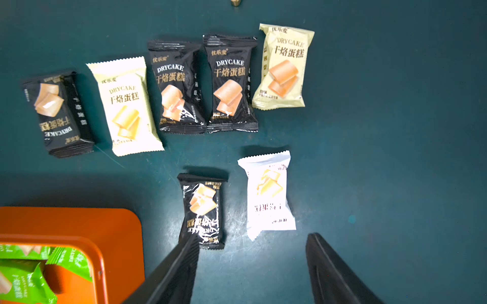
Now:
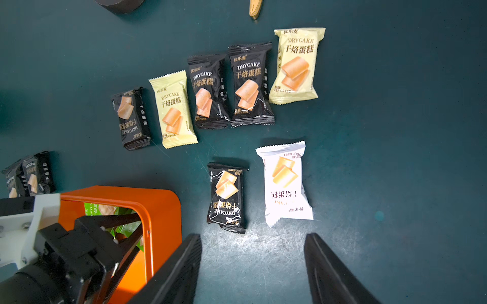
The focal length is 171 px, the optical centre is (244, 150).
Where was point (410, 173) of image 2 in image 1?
[377, 181]
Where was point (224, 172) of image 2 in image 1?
[200, 185]
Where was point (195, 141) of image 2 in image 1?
[161, 148]
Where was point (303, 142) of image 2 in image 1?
[288, 152]
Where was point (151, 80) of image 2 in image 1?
[90, 66]
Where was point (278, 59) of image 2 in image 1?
[264, 59]
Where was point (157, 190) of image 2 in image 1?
[109, 210]
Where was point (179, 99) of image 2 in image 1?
[137, 94]
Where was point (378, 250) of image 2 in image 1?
[348, 249]
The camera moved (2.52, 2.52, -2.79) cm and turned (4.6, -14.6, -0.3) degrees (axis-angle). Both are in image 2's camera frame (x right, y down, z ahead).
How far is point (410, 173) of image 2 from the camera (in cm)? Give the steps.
Same point in image 1: (377, 181)
Lens distortion: small
Corrected for the turn = (377, 181) rotated by (-4.6, 14.6, 0.3) degrees = (471, 208)
Parallax in x = 471 − 410 = 61 px
Pixels from centre = 471 − 244 = 227 px
Depth = (focal length × move right − pixels from centre × move ahead) ÷ parallax = (171 × 2.52 − 227 × (-2.79)) ÷ 61 = (430.92 − (-633.33)) ÷ 61 = 1064.25 ÷ 61 = 17.4 cm
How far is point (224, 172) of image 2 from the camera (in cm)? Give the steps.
Same point in image 1: (200, 185)
Lens distortion: small
Corrected for the turn = (200, 185) rotated by (-4.6, 14.6, 0.3) degrees = (244, 198)
Parallax in y = 198 − 172 = 26 px
Pixels from centre = 198 − 150 = 48 px
Depth = (focal length × move down − pixels from centre × move ahead) ÷ parallax = (171 × 2.52 − 48 × (-2.79)) ÷ 26 = (430.92 − (-133.92)) ÷ 26 = 564.84 ÷ 26 = 21.7 cm
